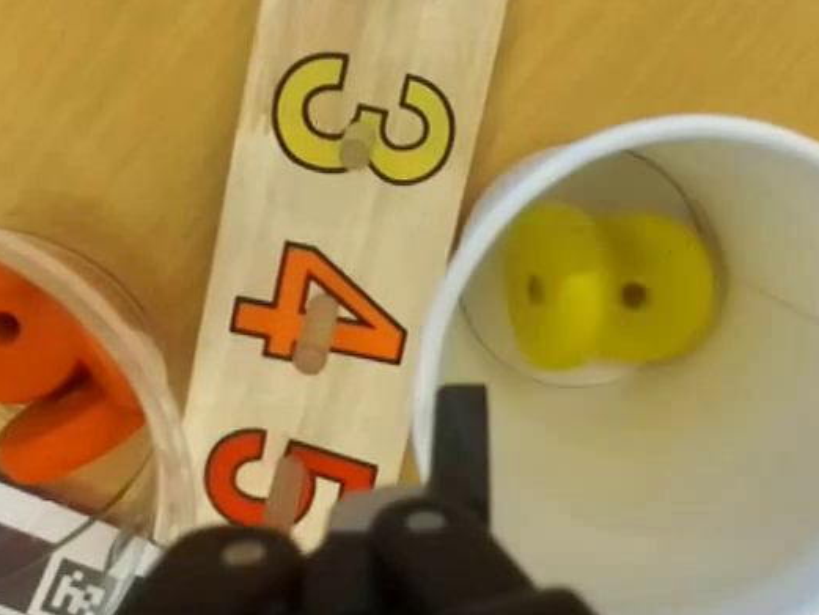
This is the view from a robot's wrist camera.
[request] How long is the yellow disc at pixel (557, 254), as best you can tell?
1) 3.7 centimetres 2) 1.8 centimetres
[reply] 1
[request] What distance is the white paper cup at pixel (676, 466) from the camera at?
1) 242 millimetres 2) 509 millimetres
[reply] 1
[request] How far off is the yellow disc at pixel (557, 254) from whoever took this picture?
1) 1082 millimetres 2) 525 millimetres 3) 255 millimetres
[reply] 3
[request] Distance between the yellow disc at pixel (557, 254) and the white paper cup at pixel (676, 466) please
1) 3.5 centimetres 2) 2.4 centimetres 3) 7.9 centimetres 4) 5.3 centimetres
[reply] 4
